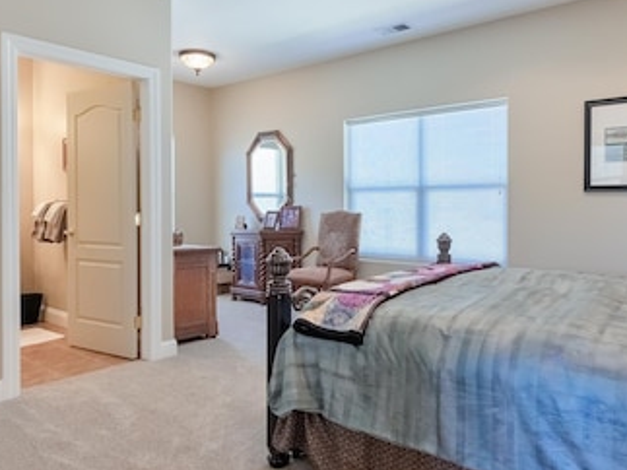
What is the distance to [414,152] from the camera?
17.2ft

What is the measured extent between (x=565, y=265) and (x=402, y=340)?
9.24 feet

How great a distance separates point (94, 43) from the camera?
3.62 meters

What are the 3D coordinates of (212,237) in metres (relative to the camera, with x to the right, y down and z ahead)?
(-1.34, 0.04, 7.33)

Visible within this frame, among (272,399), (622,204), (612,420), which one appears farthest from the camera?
(622,204)

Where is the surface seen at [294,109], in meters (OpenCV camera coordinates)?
(-0.21, -1.45, 6.21)

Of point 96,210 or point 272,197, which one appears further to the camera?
point 272,197

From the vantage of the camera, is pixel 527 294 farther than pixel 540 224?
No

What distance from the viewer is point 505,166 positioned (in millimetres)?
4533

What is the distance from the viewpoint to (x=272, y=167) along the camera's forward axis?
653cm

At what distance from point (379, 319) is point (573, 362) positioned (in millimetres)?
700

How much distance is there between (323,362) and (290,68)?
476 centimetres

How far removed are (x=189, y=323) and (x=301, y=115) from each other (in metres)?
2.81

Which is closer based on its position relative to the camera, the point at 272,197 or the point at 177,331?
the point at 177,331

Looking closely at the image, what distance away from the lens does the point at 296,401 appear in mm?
2142

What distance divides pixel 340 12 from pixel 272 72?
2104 mm

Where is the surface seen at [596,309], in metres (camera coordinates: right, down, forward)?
(1.08, 0.28, 1.97)

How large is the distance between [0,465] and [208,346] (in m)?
1.98

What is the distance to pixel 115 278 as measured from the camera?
4.12 meters

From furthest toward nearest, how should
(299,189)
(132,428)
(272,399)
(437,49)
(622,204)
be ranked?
(299,189) > (437,49) > (622,204) > (132,428) > (272,399)

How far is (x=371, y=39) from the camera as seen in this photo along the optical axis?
5.12m

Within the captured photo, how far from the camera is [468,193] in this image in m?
4.83

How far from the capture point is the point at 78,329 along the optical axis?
440 cm
